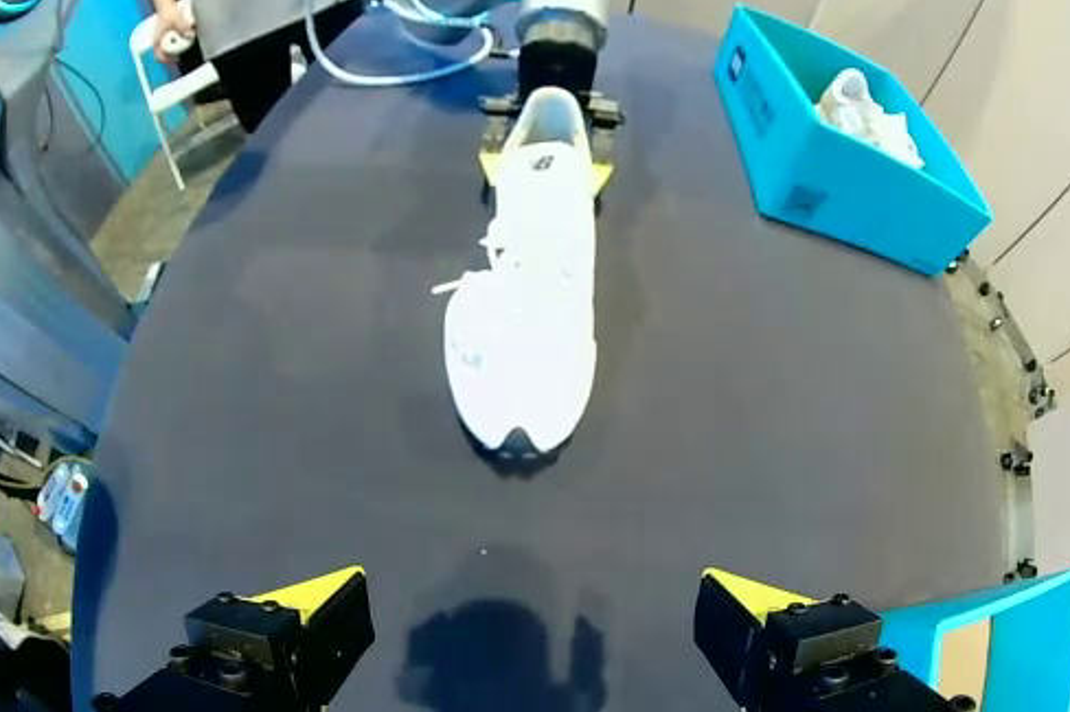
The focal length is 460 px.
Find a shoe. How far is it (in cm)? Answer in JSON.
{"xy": [520, 347], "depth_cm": 26.8}
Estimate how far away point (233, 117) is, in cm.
162.4
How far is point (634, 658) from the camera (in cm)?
27.7
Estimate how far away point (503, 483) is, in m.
0.317
